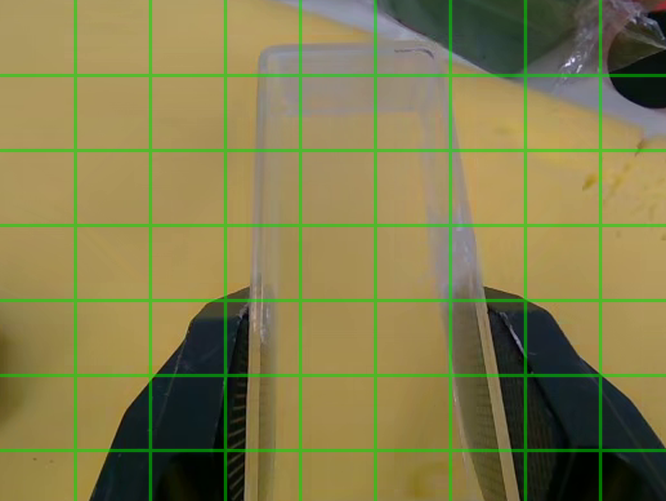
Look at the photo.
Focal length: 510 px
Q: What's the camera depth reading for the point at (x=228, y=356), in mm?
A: The depth of the point at (x=228, y=356) is 69 millimeters.
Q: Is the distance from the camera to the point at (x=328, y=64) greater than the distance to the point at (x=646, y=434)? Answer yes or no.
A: yes
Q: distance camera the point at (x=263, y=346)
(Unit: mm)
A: Looking through the camera, the point at (x=263, y=346) is about 79 millimeters away.
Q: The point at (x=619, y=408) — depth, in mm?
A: The point at (x=619, y=408) appears at a camera distance of 65 millimeters.
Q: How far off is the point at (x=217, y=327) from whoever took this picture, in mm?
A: The estimated depth of the point at (x=217, y=327) from the camera is 74 millimeters.
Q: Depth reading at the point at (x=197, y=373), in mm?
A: The point at (x=197, y=373) sits 67 millimeters from the camera.
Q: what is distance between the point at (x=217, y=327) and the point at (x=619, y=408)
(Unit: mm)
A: As the crow flies, the point at (x=217, y=327) to the point at (x=619, y=408) is 55 millimeters.
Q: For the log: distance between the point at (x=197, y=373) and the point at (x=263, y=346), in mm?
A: Measured point to point, the point at (x=197, y=373) and the point at (x=263, y=346) are 14 millimeters apart.
